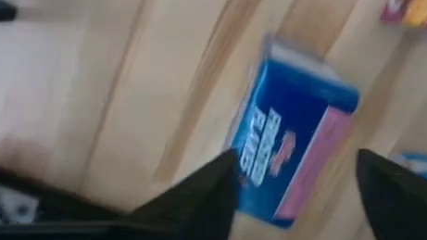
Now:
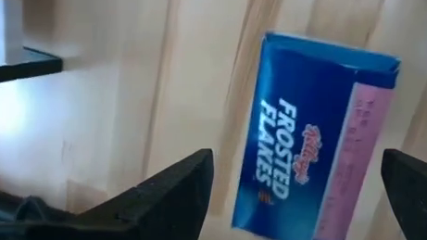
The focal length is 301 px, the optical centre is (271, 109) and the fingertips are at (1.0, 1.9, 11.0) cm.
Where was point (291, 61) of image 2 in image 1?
[282, 84]
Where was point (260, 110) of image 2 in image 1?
[252, 113]
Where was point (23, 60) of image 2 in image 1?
out of view
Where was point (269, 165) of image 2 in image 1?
[251, 157]
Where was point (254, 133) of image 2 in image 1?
[244, 130]
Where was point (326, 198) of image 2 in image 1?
[290, 188]
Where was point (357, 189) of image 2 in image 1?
[311, 184]
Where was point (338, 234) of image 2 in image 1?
[292, 214]
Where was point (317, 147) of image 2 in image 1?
[291, 149]
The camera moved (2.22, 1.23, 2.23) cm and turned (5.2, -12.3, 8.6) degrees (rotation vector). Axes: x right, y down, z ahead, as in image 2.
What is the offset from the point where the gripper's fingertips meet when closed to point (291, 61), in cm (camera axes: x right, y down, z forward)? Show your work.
Match in image 1: (282, 84)
Lens distortion: small
Without the rotation = (282, 84) rotated by (-5.2, 12.3, -8.6) degrees = (346, 105)
Shift in x = 346 − 291 = 55 px
Pixels from centre = 346 − 271 = 75 px
Depth = (focal length × move right − pixels from centre × move ahead) ÷ shift = (301 × 2.22 − 75 × 2.23) ÷ 55 = (668.22 − 167.25) ÷ 55 = 500.97 ÷ 55 = 9.1 cm
Right of the camera = (x − centre x) × depth ÷ focal length = (291 − 271) × 9.1 ÷ 301 = 0.6 cm
Down from the camera = (y − centre y) × depth ÷ focal length = (61 − 109) × 9.1 ÷ 301 = -1.5 cm
Offset = (right, down, depth) − fingertips = (0.6, -1.5, 9.1) − (1.0, 1.9, 11.0) = (-0.4, -3.4, -1.9) cm
Between the fingers? no
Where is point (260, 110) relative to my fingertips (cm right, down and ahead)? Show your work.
Match in image 1: (252, 113)
Lens distortion: small
Without the rotation = (252, 113) rotated by (-5.2, 12.3, -8.6) degrees = (320, 139)
Shift in x = 320 − 260 = 60 px
Pixels from centre = 320 − 271 = 49 px
Depth = (focal length × move right − pixels from centre × move ahead) ÷ shift = (301 × 2.22 − 49 × 2.23) ÷ 60 = (668.22 − 109.27) ÷ 60 = 558.95 ÷ 60 = 9.3 cm
Right of the camera = (x − centre x) × depth ÷ focal length = (260 − 271) × 9.3 ÷ 301 = -0.3 cm
Down from the camera = (y − centre y) × depth ÷ focal length = (110 − 109) × 9.3 ÷ 301 = 0.0 cm
Offset = (right, down, depth) − fingertips = (-0.3, 0.0, 9.3) − (1.0, 1.9, 11.0) = (-1.3, -1.9, -1.7) cm
Between the fingers? no
